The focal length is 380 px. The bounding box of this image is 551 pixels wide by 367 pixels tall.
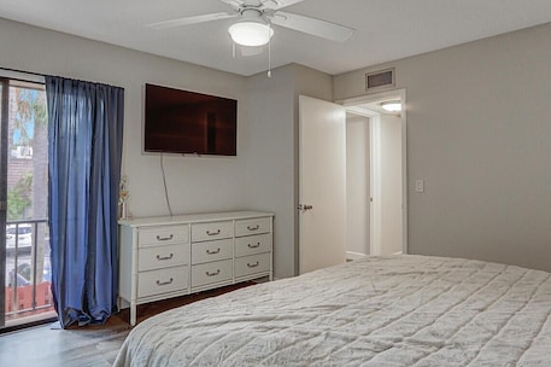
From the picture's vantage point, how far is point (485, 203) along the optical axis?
3345mm

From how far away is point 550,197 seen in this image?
9.93 ft

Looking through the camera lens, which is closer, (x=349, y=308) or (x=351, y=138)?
(x=349, y=308)

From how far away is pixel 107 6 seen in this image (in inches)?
104

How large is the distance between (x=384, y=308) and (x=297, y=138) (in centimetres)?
266

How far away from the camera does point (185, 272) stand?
3.52 m

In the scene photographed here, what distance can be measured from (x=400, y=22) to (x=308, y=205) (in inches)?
77.8

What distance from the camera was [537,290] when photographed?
194cm

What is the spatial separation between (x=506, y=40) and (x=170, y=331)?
339cm

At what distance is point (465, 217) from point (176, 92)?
299 centimetres

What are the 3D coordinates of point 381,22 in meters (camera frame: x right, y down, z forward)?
(0.83, -1.26, 2.95)

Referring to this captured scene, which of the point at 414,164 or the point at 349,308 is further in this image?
the point at 414,164

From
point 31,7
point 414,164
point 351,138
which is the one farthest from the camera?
point 351,138

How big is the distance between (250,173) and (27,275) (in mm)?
2437

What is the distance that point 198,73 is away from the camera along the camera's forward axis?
417 centimetres

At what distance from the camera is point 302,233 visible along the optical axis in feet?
13.3

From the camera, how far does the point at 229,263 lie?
387 centimetres

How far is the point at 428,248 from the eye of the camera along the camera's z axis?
369 centimetres

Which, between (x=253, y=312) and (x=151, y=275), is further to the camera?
(x=151, y=275)

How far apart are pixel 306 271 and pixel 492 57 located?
8.65ft

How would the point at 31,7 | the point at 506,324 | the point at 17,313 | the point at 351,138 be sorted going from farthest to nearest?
1. the point at 351,138
2. the point at 17,313
3. the point at 31,7
4. the point at 506,324

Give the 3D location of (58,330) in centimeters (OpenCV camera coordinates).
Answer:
(-175, 118, 312)

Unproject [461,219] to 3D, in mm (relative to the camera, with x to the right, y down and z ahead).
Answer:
(1654, 311, 3485)
